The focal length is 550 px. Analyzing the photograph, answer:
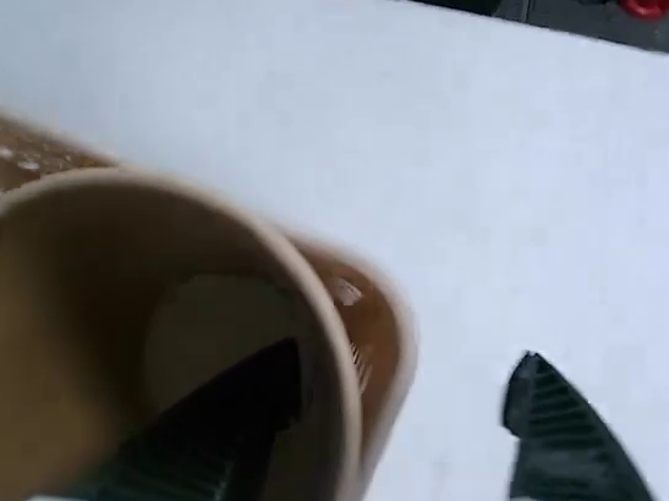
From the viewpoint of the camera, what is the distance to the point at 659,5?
100.6 cm

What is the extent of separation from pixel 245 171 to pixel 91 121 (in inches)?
2.94

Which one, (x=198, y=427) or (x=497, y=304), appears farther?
(x=497, y=304)

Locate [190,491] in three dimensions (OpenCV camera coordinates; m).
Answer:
(-0.022, 0.037, 0.083)

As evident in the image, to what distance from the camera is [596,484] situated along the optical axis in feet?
0.277

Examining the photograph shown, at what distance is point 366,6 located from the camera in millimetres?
273

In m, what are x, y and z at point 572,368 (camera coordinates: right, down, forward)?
(0.105, 0.052, 0.243)

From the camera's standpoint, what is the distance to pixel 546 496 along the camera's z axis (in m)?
0.082

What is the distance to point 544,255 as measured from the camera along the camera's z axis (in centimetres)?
25.3

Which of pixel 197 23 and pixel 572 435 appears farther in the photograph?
pixel 197 23

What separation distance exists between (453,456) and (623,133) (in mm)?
170

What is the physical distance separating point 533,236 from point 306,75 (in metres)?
0.130

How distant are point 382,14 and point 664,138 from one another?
0.147 meters

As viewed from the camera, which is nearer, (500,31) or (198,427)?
(198,427)

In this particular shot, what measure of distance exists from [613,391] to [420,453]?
0.089m

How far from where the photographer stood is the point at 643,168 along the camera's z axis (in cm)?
26.4

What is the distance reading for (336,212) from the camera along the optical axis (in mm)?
253

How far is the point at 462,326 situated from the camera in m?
0.244

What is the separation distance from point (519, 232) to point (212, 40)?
170 millimetres

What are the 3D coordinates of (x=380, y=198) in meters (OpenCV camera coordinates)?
(0.021, -0.024, 0.255)

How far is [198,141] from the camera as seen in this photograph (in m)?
0.256
